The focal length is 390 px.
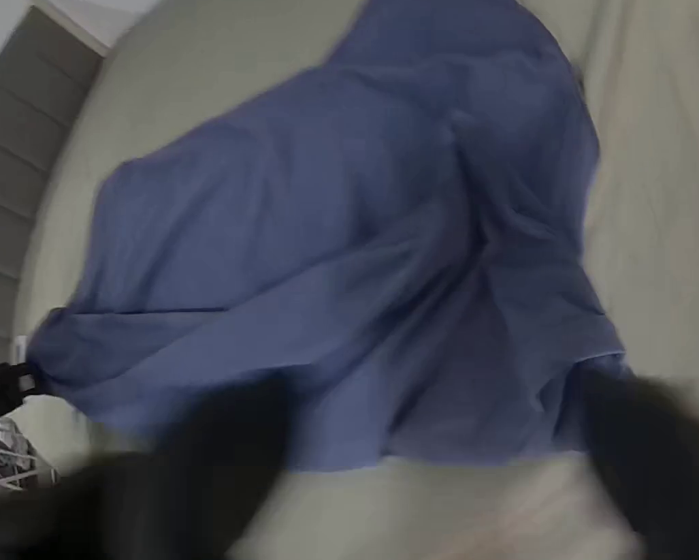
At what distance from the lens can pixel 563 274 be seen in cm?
16.6

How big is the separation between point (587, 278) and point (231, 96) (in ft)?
1.402

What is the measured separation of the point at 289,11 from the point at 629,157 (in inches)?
17.47

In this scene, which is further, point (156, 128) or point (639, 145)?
point (156, 128)

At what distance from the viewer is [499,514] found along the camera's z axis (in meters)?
0.183

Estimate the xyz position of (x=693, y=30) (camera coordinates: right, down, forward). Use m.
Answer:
(0.236, -0.166, 0.153)

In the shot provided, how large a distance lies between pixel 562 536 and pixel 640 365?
0.103 m

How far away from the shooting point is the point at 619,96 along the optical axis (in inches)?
7.19

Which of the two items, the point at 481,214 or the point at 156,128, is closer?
the point at 481,214

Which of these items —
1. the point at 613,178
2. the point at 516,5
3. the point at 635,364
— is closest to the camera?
the point at 635,364

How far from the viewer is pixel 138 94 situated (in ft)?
2.165

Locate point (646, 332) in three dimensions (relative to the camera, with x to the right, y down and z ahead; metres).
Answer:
(0.149, 0.034, 0.159)

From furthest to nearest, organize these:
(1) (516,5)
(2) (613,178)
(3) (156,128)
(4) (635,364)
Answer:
1. (3) (156,128)
2. (1) (516,5)
3. (2) (613,178)
4. (4) (635,364)

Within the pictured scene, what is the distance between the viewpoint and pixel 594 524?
0.509 ft

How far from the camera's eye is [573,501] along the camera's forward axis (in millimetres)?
164

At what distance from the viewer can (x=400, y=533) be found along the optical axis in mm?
212

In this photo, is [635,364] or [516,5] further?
[516,5]

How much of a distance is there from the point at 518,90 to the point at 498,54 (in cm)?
3.5

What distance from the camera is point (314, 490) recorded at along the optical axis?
0.251 metres

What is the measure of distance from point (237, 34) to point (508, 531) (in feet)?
2.081

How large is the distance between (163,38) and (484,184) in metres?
0.877

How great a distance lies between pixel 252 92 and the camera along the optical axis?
39.9cm

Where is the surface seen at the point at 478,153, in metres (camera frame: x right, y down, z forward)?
(0.075, -0.073, 0.208)
